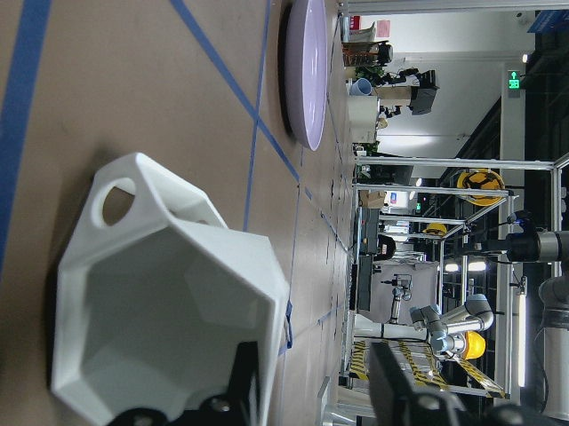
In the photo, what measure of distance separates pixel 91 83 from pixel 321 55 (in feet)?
1.616

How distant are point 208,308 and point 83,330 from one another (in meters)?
0.046

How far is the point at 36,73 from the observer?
0.424ft

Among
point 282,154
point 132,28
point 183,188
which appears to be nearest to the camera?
point 132,28

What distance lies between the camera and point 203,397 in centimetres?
15.1

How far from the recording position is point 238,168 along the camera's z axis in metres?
0.330

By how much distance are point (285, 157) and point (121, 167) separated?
35.2cm

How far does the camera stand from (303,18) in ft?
1.426

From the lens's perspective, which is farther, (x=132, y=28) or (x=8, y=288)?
(x=132, y=28)

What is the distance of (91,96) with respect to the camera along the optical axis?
0.154 meters

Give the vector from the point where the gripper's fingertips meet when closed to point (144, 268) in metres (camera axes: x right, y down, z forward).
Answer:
(-0.069, -0.036, 0.003)

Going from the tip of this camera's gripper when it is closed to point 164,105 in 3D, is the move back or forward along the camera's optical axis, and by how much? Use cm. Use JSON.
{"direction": "forward", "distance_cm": 4.9}

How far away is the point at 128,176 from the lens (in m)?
0.153

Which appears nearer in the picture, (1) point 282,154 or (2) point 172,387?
(2) point 172,387

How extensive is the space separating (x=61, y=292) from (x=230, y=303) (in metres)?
0.058

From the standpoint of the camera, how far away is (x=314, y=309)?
872mm

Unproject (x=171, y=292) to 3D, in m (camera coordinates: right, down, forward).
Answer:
(-0.048, 0.033, 0.167)

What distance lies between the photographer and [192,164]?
245mm

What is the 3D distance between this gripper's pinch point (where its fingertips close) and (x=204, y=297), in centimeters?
5.1

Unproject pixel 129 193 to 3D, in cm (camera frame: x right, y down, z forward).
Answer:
(-6.9, -0.8, 18.0)

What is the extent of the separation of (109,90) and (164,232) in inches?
2.49

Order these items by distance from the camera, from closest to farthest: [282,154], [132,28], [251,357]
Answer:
[251,357]
[132,28]
[282,154]

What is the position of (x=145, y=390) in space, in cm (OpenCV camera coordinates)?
(-5.2, 6.5, 14.9)

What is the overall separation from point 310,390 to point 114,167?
840mm

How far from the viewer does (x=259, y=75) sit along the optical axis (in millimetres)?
367

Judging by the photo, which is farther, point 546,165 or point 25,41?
point 546,165

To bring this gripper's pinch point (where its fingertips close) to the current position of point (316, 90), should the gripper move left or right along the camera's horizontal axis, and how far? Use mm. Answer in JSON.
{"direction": "right", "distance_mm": 30}
